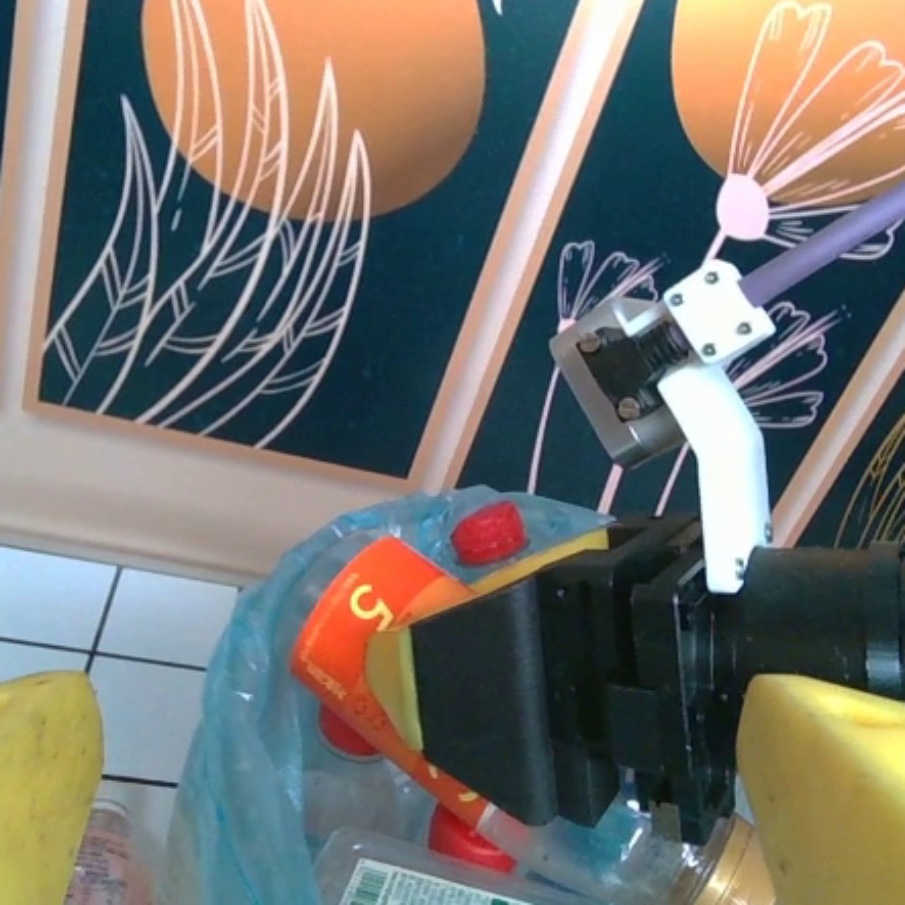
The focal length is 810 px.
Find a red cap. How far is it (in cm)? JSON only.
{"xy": [487, 536], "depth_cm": 32.8}
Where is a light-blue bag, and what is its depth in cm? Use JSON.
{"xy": [237, 848], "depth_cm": 19.6}
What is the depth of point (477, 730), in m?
0.199
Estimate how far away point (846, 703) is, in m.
0.081
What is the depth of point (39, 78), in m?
0.528
